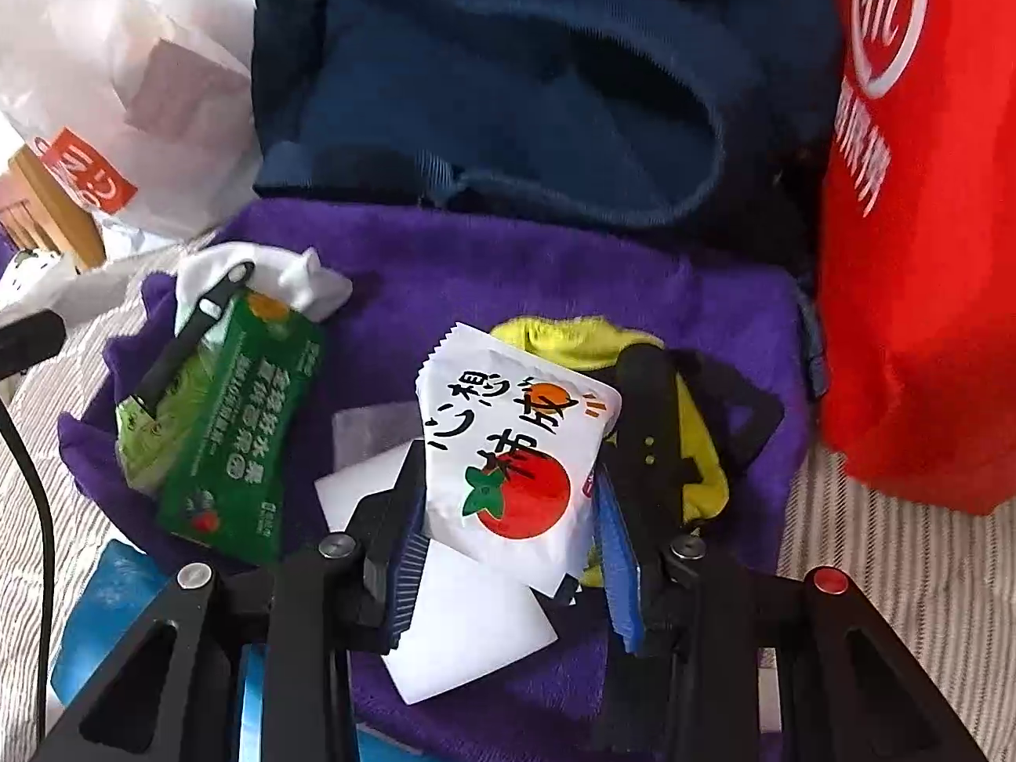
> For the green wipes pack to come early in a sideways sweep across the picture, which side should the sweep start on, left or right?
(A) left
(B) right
(A) left
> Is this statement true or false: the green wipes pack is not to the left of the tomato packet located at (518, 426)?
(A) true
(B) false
(B) false
